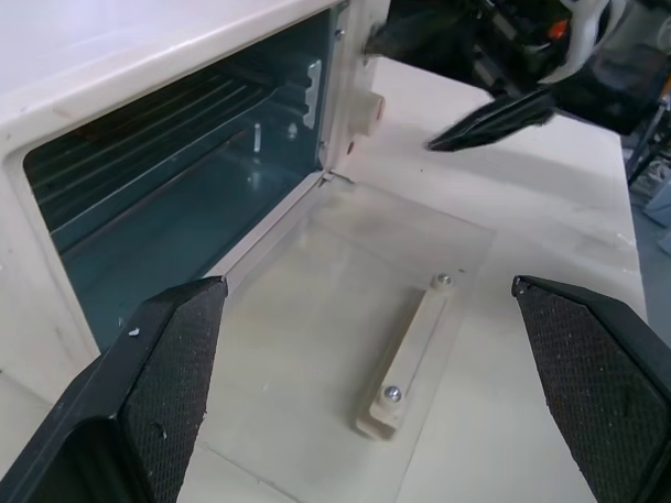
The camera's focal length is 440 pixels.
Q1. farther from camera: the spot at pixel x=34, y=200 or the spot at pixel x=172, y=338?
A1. the spot at pixel x=34, y=200

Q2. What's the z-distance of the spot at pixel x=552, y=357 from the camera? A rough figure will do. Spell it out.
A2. nine centimetres

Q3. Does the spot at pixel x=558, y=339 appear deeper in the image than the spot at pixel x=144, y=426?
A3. yes

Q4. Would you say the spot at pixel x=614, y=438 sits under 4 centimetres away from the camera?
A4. no

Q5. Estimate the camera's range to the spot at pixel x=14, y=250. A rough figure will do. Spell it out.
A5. fourteen centimetres

